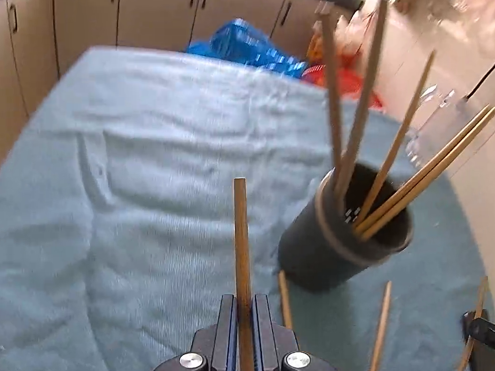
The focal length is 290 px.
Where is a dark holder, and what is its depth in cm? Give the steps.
Location: (321, 251)
Opposite edges: (312, 199), (367, 267)
Apparent size = √((367 - 312)² + (267 - 199)²) = 87 px
Real size ≈ 6.6 cm
Distance from the camera = focal length · real size / apparent size = 290 · 6.6 / 87 = 22.0 cm
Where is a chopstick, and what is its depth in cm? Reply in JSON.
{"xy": [282, 283], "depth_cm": 25.8}
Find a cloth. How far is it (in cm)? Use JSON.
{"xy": [99, 251], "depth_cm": 22.7}
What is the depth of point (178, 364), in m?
0.08
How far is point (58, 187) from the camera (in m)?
0.24
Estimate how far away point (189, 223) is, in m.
0.27
